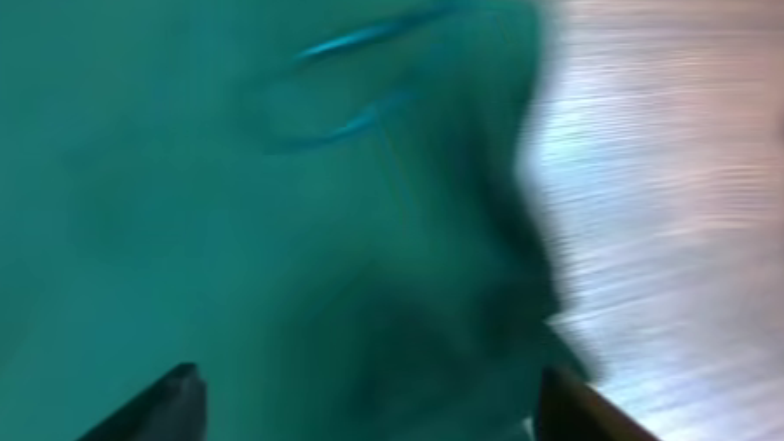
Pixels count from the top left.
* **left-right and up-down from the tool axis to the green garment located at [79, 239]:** left 97 mm and down 23 mm
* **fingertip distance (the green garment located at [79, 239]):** 133 mm
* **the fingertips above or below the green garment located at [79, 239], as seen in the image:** below
